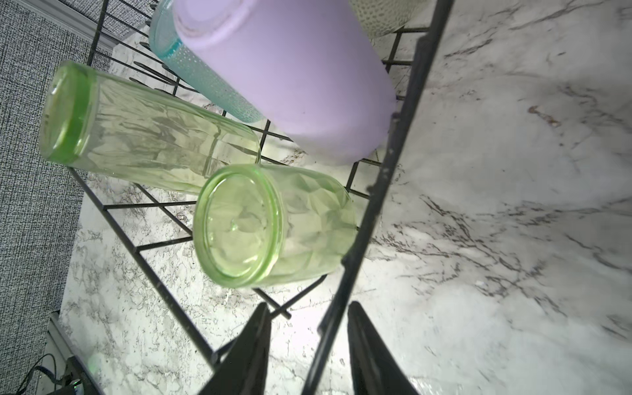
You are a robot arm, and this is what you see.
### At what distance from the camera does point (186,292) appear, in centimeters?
Approximately 30.9 cm.

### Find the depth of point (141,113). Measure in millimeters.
It's about 151 mm away.

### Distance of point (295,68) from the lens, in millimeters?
Point (295,68) sits about 92 mm away.

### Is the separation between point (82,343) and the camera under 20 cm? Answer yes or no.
no

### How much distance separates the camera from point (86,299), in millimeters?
489 mm from the camera.

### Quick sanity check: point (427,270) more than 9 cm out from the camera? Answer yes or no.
yes

